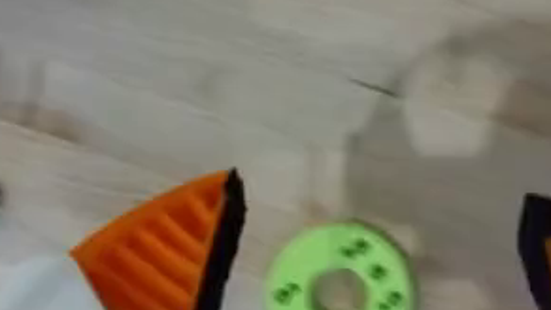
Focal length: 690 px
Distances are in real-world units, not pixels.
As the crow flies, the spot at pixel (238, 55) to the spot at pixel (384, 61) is 0.091 m.
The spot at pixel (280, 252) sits 0.441 m from the camera.
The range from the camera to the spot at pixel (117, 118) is 0.461 m.
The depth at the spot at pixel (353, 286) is 0.426 m.
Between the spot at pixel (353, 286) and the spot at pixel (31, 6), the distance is 0.273 m.
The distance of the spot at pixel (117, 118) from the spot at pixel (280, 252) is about 0.135 m.
